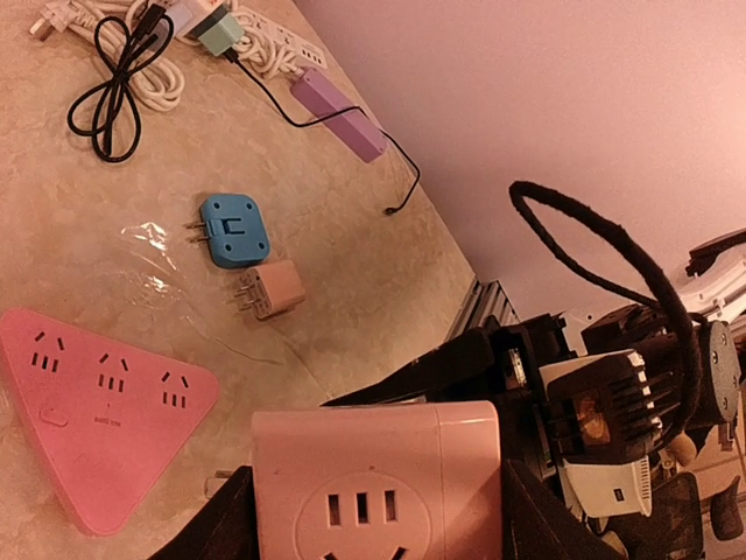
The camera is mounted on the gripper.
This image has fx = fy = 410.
Question: Please check if the beige plug located at (273, 291)'s width goes beyond 2.5 centimetres.
(A) No (B) Yes
Answer: (B) Yes

Question: What's the 3D distance the beige plug located at (273, 291) to the pink triangular socket strip located at (110, 408)?
(A) 9.0 centimetres (B) 16.7 centimetres (C) 30.8 centimetres (D) 4.9 centimetres
Answer: (B) 16.7 centimetres

Question: farther from camera: the pink triangular socket strip or the beige plug located at (273, 291)?
(A) the beige plug (B) the pink triangular socket strip
Answer: (A) the beige plug

